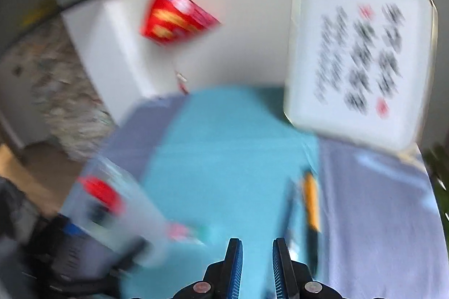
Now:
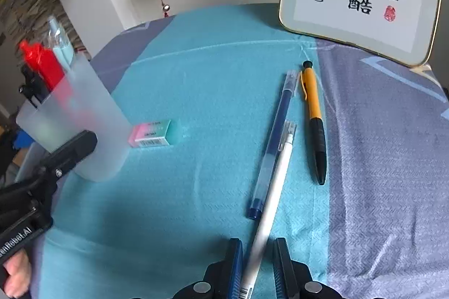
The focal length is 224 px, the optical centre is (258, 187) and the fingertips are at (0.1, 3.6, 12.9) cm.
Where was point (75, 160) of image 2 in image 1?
[130, 258]
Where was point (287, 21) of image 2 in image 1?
[291, 116]
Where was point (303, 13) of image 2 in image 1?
[305, 110]
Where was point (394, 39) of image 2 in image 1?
[384, 131]
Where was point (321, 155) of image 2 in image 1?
[315, 258]
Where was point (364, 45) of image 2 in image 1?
[358, 140]
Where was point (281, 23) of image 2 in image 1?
[287, 118]
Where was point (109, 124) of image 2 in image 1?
[152, 226]
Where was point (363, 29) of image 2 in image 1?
[358, 123]
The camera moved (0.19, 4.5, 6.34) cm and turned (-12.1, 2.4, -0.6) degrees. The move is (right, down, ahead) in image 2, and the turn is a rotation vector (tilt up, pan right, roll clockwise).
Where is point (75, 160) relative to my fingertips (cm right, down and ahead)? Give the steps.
Same point in image 1: (130, 258)
Lens distortion: too large to triangulate
Depth by eye: about 11.2 cm
Right of the camera: about -12.3 cm
Down from the camera: about -1.8 cm
Offset = (right, down, depth) - fingertips = (-12.3, -1.8, 11.2) - (0.1, 3.6, 12.9) = (-12.4, -5.4, -1.7) cm
Would the fingertips close on that exact spot? no
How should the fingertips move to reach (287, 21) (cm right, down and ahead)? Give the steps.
Same point in image 1: (291, 116)
Lens distortion: too large to triangulate
Depth by eye: about 22.4 cm
Right of the camera: about 3.6 cm
Down from the camera: about -20.9 cm
Offset = (right, down, depth) - fingertips = (3.6, -20.9, 22.4) - (0.1, 3.6, 12.9) = (3.5, -24.5, 9.5) cm
Would the fingertips close on that exact spot? no
